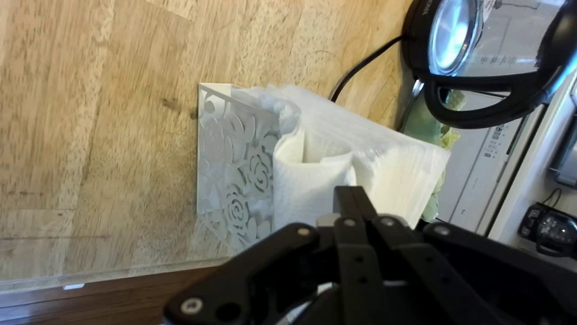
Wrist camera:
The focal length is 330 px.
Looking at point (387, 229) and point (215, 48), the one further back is point (215, 48).
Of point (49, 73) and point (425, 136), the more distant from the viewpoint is point (425, 136).
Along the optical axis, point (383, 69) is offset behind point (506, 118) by 3.0 inches.
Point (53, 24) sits 9.8 inches from the camera.
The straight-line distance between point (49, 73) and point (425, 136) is 21.1 inches.
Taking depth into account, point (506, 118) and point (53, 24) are 20.2 inches apart.
